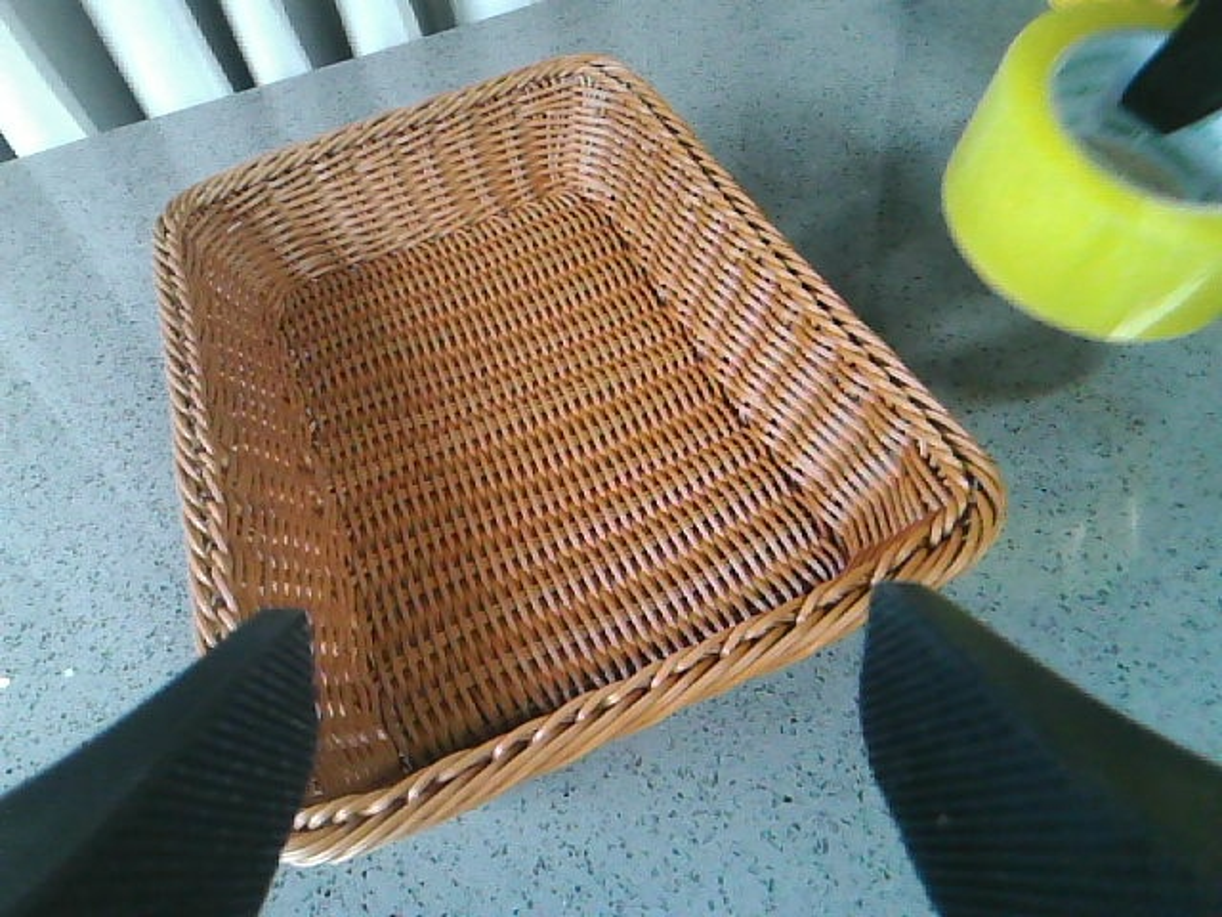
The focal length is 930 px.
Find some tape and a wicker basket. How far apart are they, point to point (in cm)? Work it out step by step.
Tape: pixel (1072, 213), depth ≈ 24.5 cm
Wicker basket: pixel (575, 75), depth ≈ 47.1 cm
Difference in the image plane ≈ 18.1 cm
Depth difference = 47.1 - 24.5 = 22.6 cm
Straight-line distance = √(difference in the image plane² + depth difference²) = √(18.1² + 22.6²) = 29.0 cm
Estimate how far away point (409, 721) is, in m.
0.311
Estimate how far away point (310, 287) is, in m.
0.471
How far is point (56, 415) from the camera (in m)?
0.456
